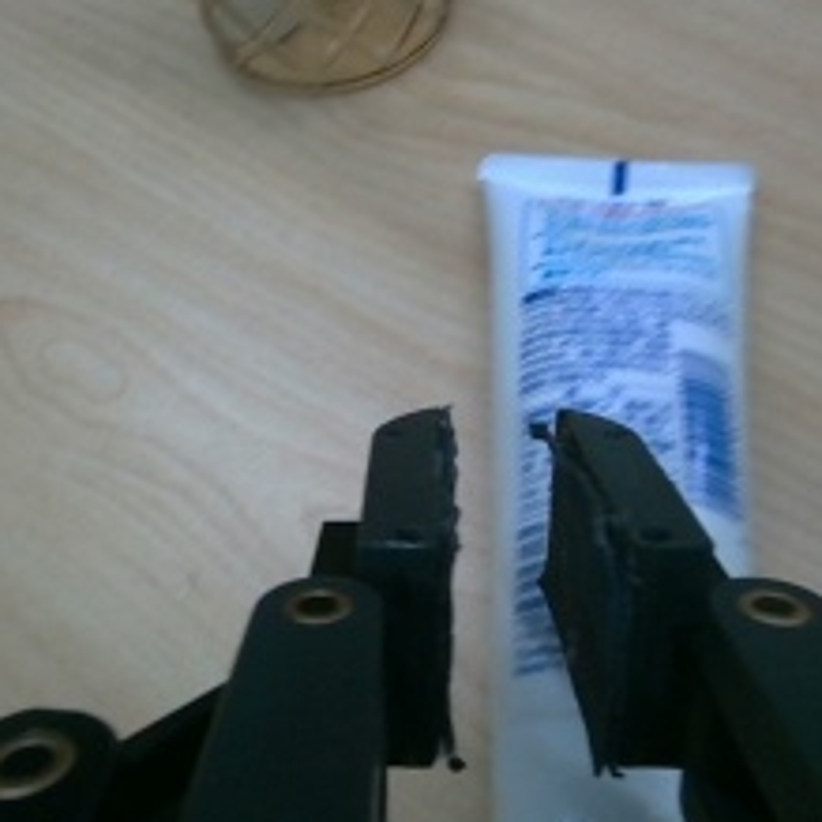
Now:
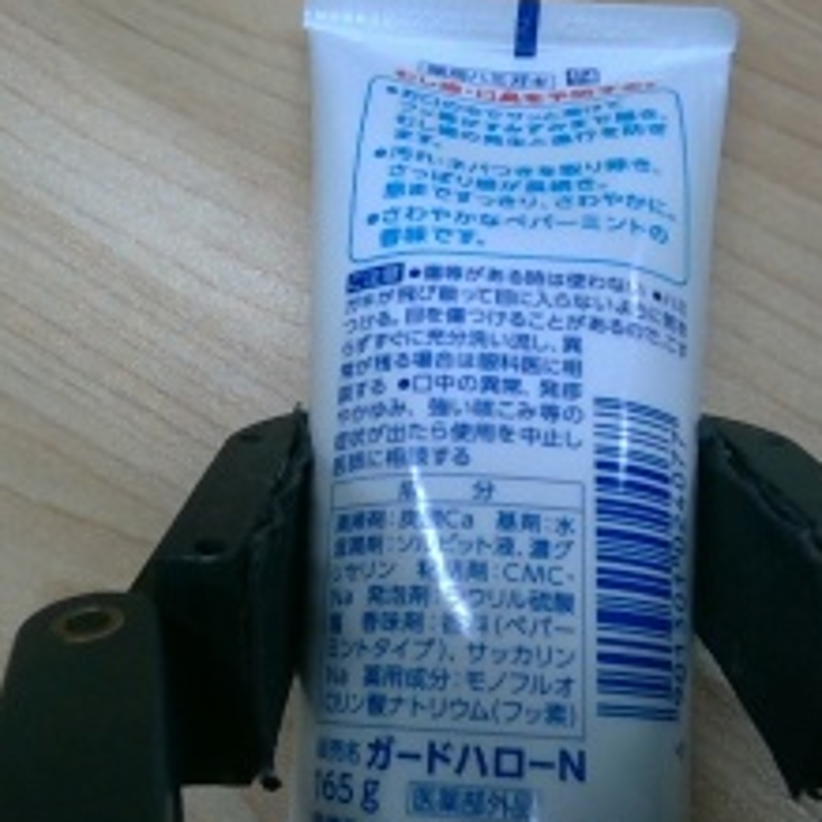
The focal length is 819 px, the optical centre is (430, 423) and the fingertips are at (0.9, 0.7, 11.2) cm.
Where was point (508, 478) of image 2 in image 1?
[628, 386]
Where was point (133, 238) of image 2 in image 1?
[364, 300]
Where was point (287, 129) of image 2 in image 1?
[466, 239]
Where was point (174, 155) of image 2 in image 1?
[392, 254]
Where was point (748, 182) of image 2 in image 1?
[771, 268]
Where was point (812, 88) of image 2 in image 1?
[808, 215]
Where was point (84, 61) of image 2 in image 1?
[335, 201]
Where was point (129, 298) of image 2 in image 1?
[361, 335]
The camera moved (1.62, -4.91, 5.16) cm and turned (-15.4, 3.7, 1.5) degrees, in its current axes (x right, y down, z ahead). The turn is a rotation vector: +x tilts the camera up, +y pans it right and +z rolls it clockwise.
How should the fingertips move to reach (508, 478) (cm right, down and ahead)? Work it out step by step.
In image 1: (628, 386)
Lens distortion: small
Corrected for the turn = (628, 386) rotated by (15.4, -3.7, -1.5) degrees = (577, 154)
Disparity in y = 154 - 478 = -324 px
Pixels from centre = 154 - 423 = -269 px
Depth = (focal length * move down - pixels from centre * move ahead) / disparity = (819 * (-4.91) - (-269) * 5.16) / (-324) = (-4021.29 - (-1388.04)) / (-324) = -2633.25 / (-324) = 8.1 cm
Right of the camera = (x - centre x) * depth / focal length = (508 - 430) * 8.1 / 819 = 0.8 cm
Down from the camera = (y - centre y) * depth / focal length = (478 - 423) * 8.1 / 819 = 0.5 cm
Offset = (right, down, depth) - fingertips = (0.8, 0.5, 8.1) - (0.9, 0.7, 11.2) = (-0.1, -0.2, -3.1) cm
Between the fingers? maybe
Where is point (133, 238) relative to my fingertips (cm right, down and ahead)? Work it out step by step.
In image 1: (364, 300)
Lens distortion: small
Corrected for the turn = (364, 300) rotated by (15.4, -3.7, -1.5) degrees = (296, 60)
Disparity in y = 60 - 238 = -178 px
Pixels from centre = 60 - 423 = -363 px
Depth = (focal length * move down - pixels from centre * move ahead) / disparity = (819 * (-4.91) - (-363) * 5.16) / (-178) = (-4021.29 - (-1873.08)) / (-178) = -2148.21 / (-178) = 12.1 cm
Right of the camera = (x - centre x) * depth / focal length = (133 - 430) * 12.1 / 819 = -4.4 cm
Down from the camera = (y - centre y) * depth / focal length = (238 - 423) * 12.1 / 819 = -2.7 cm
Offset = (right, down, depth) - fingertips = (-4.4, -2.7, 12.1) - (0.9, 0.7, 11.2) = (-5.3, -3.4, 0.9) cm
Between the fingers? no
